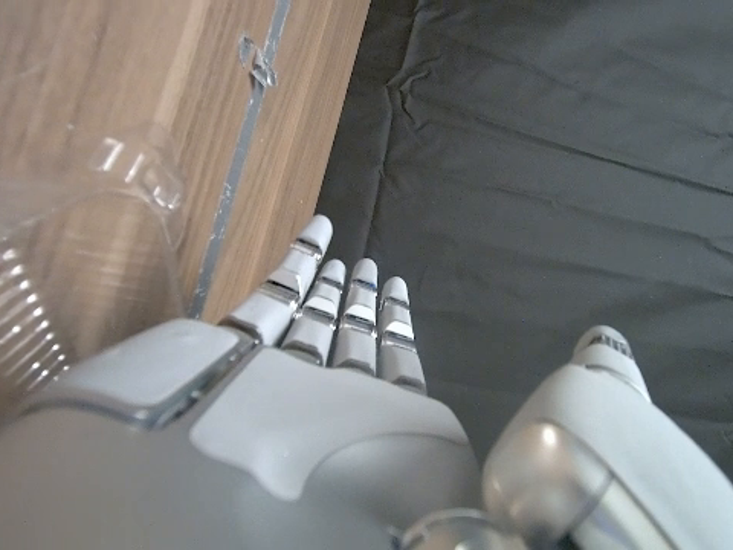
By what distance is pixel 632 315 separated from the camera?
523mm

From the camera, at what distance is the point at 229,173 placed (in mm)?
245

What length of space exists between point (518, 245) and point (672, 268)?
27.9 cm

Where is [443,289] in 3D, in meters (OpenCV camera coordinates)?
(0.123, 0.022, 0.519)

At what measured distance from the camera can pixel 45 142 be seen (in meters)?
0.122

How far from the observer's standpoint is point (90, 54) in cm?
13.0

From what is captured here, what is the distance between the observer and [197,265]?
23.1 centimetres

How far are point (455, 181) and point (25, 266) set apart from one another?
1.640 ft

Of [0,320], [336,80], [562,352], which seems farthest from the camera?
[562,352]

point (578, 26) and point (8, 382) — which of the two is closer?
point (8, 382)

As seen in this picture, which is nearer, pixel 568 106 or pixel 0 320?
pixel 0 320

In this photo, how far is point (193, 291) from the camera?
0.233m

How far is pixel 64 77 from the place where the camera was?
0.123 m

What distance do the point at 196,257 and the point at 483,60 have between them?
54.0 centimetres

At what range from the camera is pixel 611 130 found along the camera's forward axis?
1.788 ft

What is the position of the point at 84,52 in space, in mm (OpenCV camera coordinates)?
(-94, -69, 128)

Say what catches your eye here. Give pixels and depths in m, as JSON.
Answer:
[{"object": "clamshell", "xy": [12, 260], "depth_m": 0.120}]
